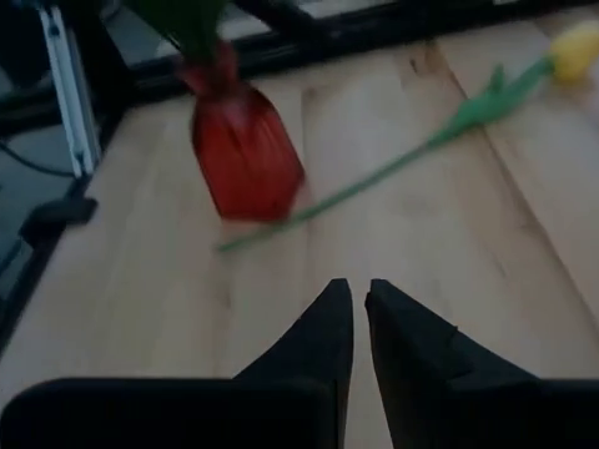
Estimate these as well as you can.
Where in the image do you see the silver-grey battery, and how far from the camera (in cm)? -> I can't find the silver-grey battery in this picture.
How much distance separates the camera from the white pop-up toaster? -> I can't tell, because I don't see any white pop-up toaster.
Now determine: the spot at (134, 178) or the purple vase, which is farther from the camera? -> I can't answer that: there isn't a purple vase in the photo.
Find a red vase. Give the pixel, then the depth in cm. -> (243, 147), 24.9 centimetres
